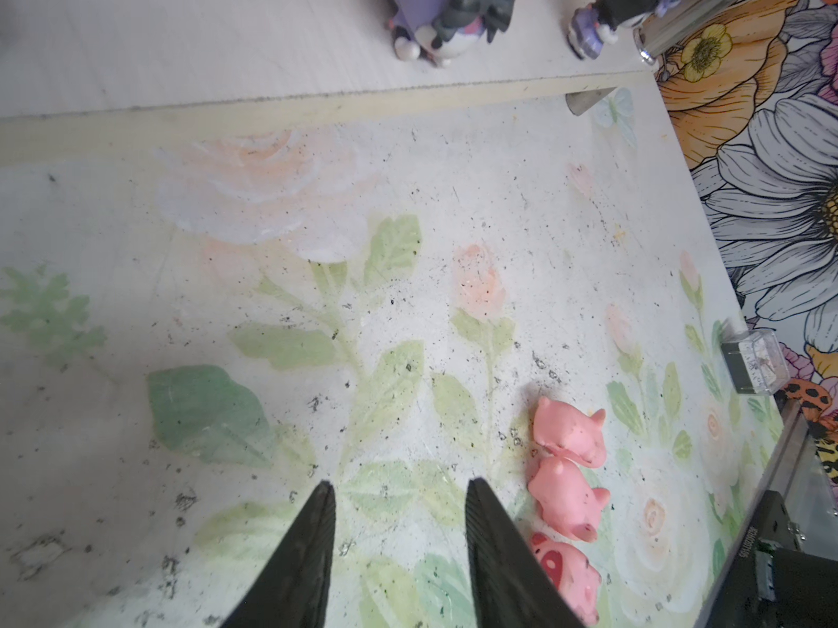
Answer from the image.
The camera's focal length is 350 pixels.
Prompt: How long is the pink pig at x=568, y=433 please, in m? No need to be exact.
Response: 0.04 m, roughly.

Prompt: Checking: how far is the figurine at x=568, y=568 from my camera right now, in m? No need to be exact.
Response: It's roughly 0.18 m from the lens.

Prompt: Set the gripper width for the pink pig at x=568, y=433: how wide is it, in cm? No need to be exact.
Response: It measures about 3 cm.

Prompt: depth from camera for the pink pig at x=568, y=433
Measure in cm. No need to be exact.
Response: It's roughly 20 cm from the lens.

